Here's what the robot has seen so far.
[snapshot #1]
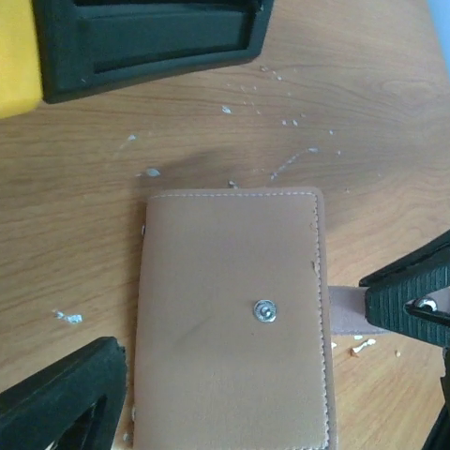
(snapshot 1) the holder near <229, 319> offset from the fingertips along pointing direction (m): 0.044
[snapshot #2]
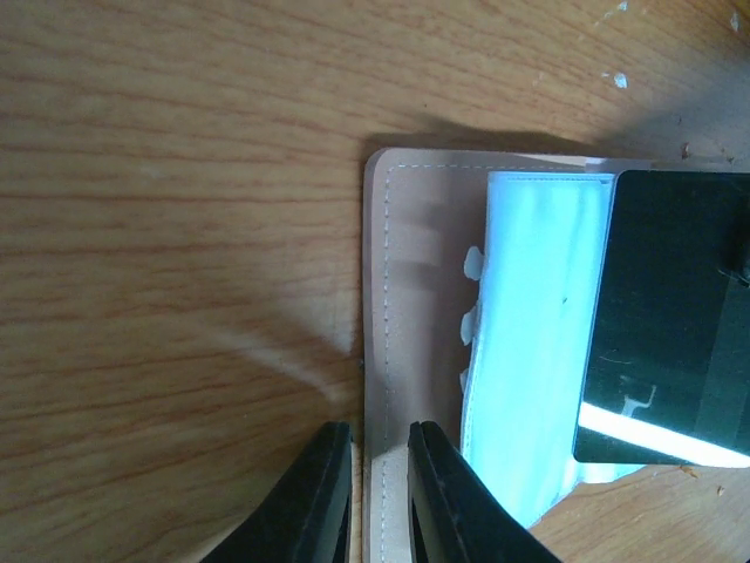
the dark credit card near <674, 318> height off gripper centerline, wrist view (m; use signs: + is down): -0.010
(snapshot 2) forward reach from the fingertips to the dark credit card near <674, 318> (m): 0.038
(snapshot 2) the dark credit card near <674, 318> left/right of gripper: right
